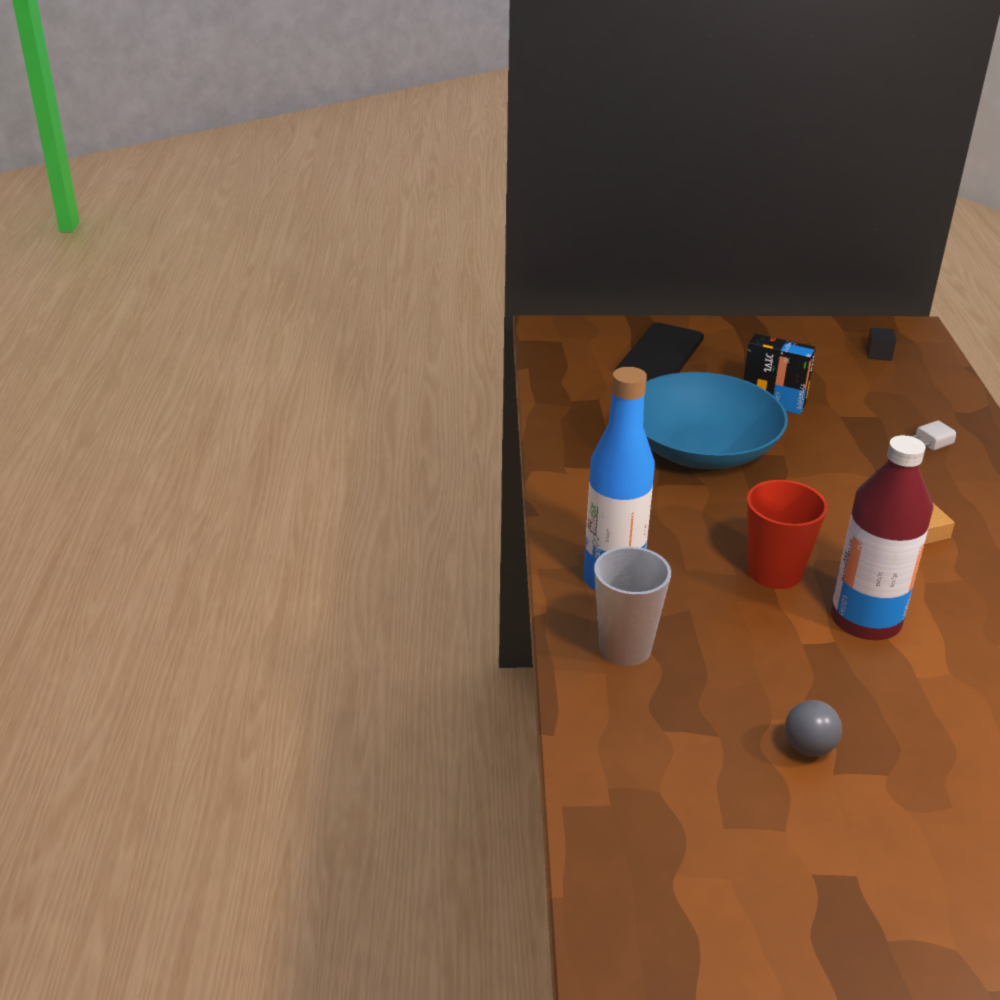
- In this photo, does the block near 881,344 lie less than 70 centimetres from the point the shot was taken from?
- no
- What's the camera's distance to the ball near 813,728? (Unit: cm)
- approximately 102.6 centimetres
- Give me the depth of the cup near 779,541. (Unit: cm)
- approximately 119.4 centimetres
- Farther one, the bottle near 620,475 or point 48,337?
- point 48,337
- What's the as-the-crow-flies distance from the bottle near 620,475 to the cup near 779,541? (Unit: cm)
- approximately 17.6 centimetres
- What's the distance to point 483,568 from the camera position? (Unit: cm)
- approximately 240.3 centimetres
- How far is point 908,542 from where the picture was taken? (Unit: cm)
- approximately 111.0 centimetres
